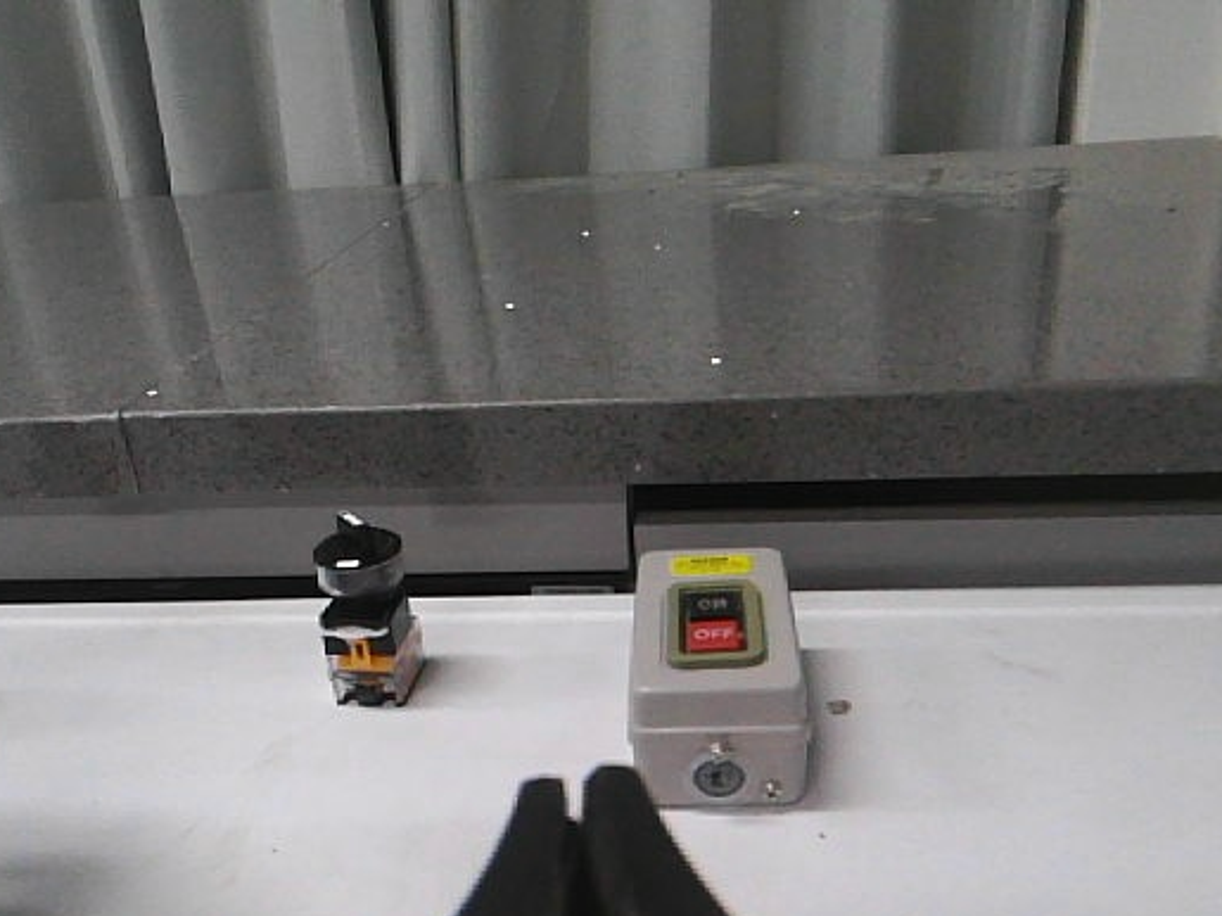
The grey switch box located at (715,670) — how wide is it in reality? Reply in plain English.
Around 5.6 cm, I'd say.
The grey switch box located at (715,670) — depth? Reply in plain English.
I'd estimate 38.2 cm.
